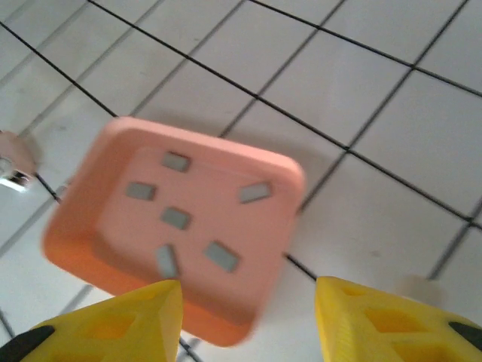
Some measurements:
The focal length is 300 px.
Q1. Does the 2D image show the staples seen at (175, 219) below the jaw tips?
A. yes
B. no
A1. B

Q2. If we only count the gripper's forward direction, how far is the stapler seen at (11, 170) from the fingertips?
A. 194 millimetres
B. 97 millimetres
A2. A

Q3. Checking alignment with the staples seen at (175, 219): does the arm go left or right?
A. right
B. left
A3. B

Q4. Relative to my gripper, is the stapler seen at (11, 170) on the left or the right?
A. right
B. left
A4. B

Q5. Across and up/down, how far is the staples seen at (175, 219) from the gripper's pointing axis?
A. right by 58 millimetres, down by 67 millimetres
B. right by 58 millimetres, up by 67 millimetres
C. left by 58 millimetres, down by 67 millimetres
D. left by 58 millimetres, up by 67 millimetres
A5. C

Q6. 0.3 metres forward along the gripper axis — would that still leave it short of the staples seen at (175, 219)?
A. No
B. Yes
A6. A

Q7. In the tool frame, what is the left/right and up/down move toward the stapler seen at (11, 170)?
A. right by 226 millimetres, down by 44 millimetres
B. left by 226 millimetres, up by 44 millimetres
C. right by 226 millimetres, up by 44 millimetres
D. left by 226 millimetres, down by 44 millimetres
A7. D

